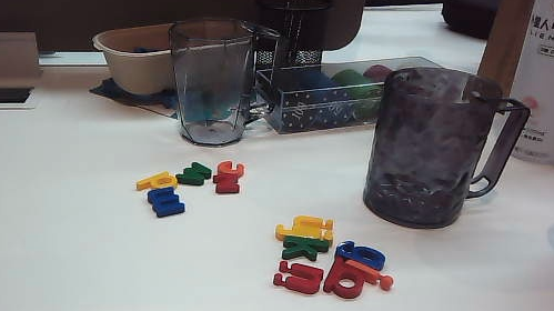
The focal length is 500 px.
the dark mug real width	104 millimetres.
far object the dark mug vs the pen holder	The pen holder.
